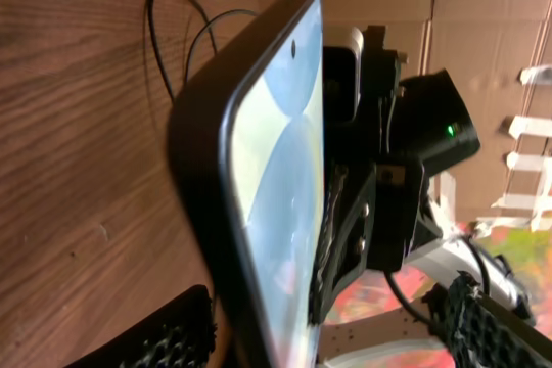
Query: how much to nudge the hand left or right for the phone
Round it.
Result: 1 cm to the left
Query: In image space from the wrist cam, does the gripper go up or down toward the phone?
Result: up
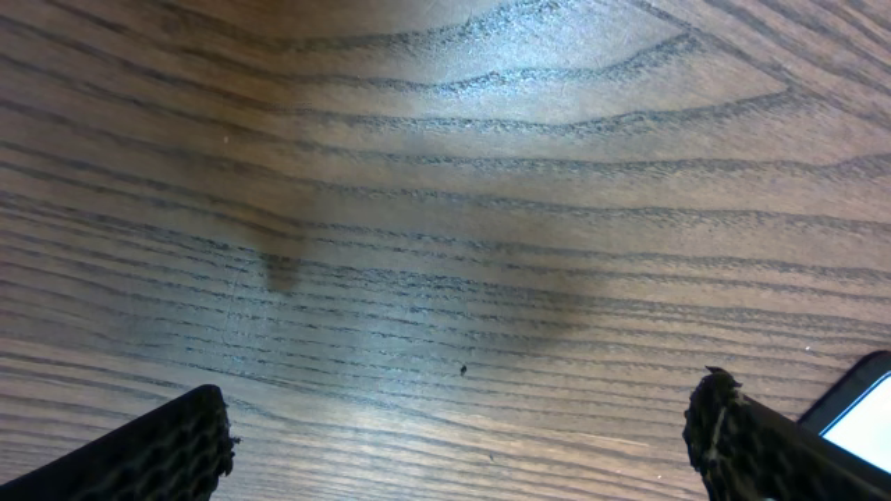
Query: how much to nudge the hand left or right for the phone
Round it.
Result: 15 cm to the right
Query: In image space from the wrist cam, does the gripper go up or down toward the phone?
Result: down
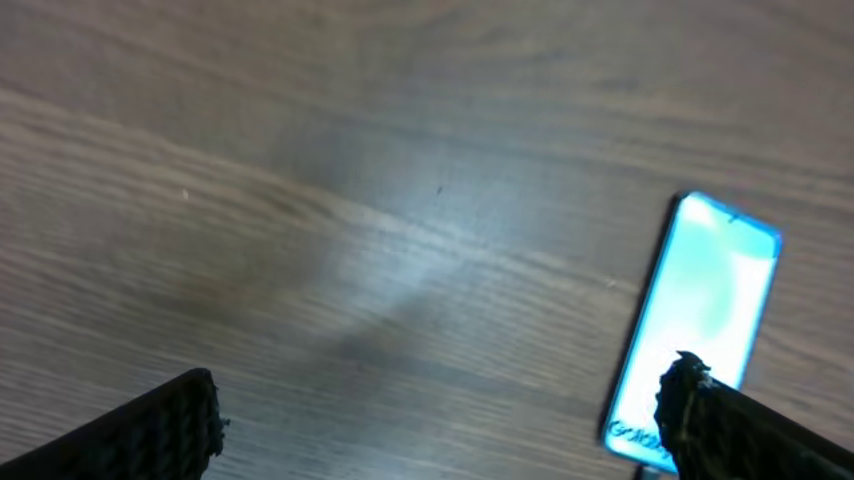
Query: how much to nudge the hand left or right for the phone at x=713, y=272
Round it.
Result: 17 cm to the right
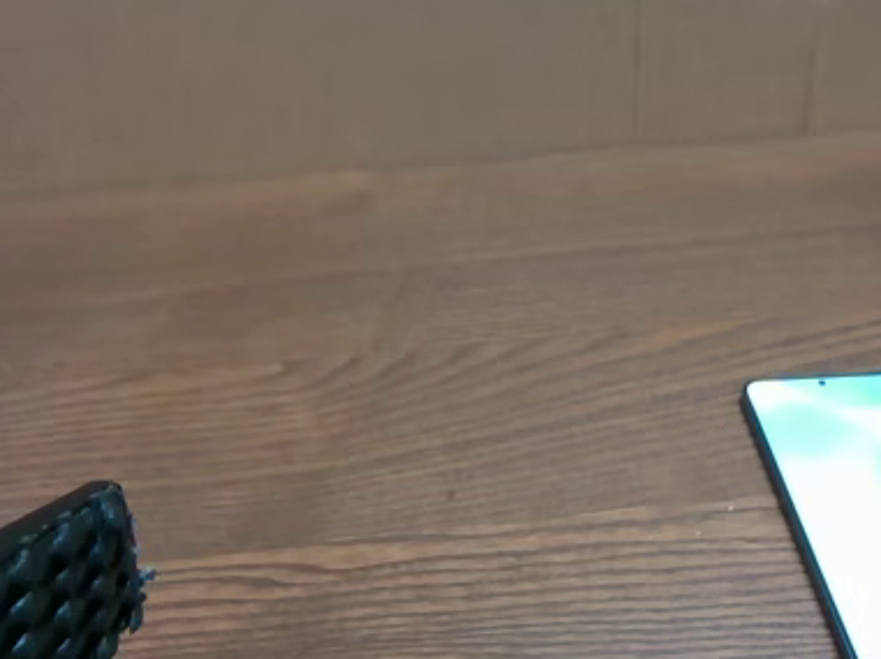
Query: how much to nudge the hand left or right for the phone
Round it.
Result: 15 cm to the right
